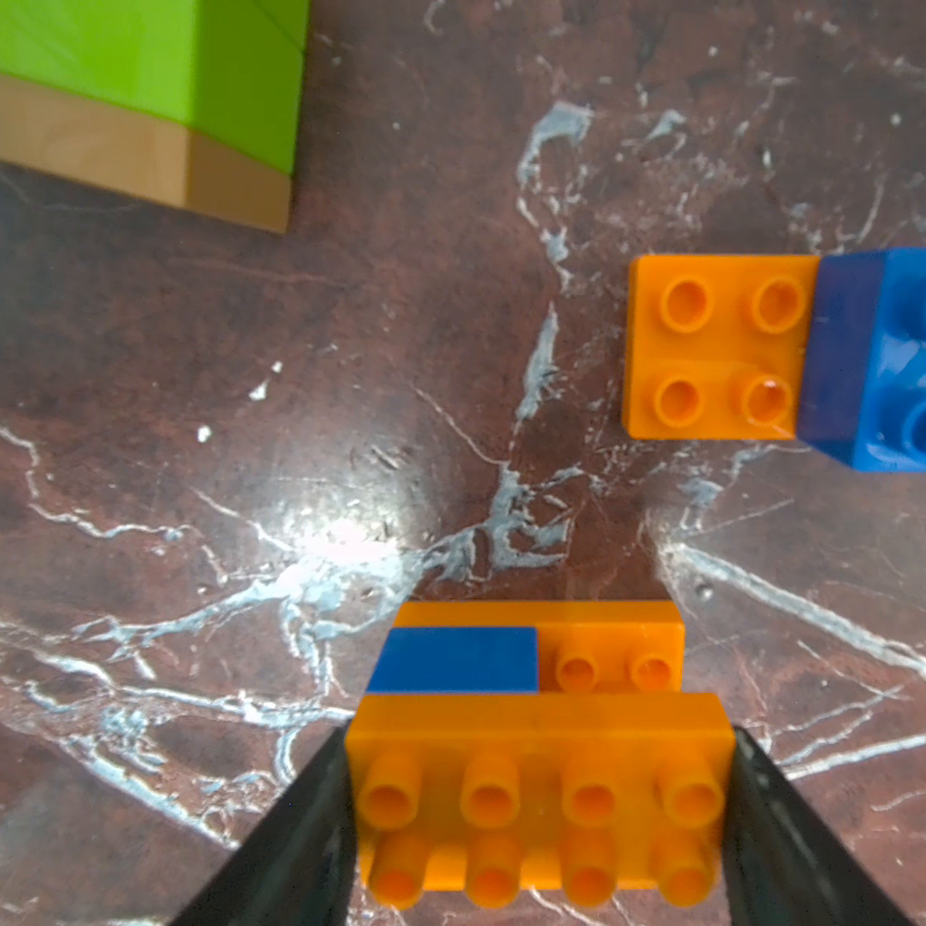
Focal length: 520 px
Is it accurate to tell a viewer of this photo that the green brick located at 201,62 sits on the right side of the orange brick located at 720,313?

no

If this photo were cropped to just its left half, would most of the orange brick located at 720,313 survive the crop?

no

In a list sorted by increasing x-coordinate, would an object exactly at the image centre come before or after the green brick located at 201,62?

after

